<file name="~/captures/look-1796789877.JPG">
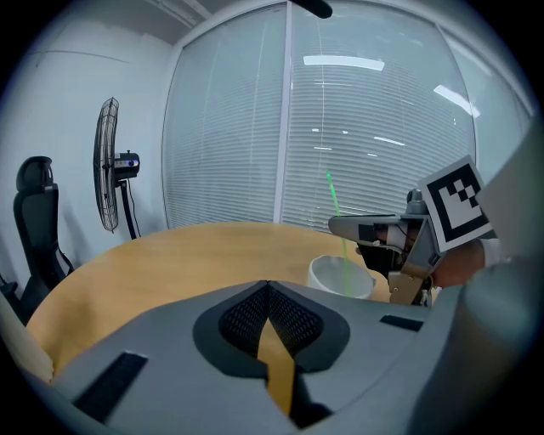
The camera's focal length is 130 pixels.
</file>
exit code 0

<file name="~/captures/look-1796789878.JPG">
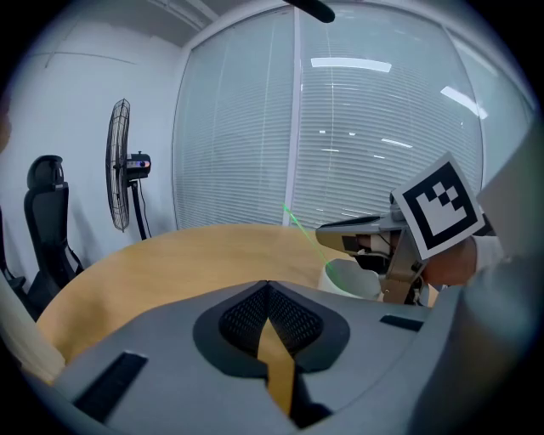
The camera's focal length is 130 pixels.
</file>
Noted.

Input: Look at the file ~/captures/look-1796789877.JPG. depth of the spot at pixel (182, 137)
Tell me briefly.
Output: 77.5 cm, roughly.
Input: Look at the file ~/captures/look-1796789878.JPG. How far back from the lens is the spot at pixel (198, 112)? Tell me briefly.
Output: Roughly 74.5 cm.
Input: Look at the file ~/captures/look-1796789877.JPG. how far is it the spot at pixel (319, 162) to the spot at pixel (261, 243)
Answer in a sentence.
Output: I get 44.2 cm.
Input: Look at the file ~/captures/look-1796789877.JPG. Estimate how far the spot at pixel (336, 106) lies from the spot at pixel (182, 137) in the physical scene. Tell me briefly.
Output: 103.9 cm or so.
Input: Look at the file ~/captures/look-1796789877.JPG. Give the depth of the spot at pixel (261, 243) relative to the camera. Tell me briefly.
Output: Around 42.1 cm.
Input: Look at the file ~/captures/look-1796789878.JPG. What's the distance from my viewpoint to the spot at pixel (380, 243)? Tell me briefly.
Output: 11.4 cm.
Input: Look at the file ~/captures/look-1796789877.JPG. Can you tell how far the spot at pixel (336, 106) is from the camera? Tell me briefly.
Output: Depth: 43.3 cm.
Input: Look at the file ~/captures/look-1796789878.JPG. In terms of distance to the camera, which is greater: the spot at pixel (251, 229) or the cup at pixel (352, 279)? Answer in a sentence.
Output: I'd go with the spot at pixel (251, 229).
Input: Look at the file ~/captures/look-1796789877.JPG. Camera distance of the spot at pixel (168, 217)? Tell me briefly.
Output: Somewhere near 111.0 cm.
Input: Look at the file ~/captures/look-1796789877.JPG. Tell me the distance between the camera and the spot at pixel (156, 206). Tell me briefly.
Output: About 106.6 cm.
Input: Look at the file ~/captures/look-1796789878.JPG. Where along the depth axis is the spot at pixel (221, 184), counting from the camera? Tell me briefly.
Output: 81.3 cm, roughly.
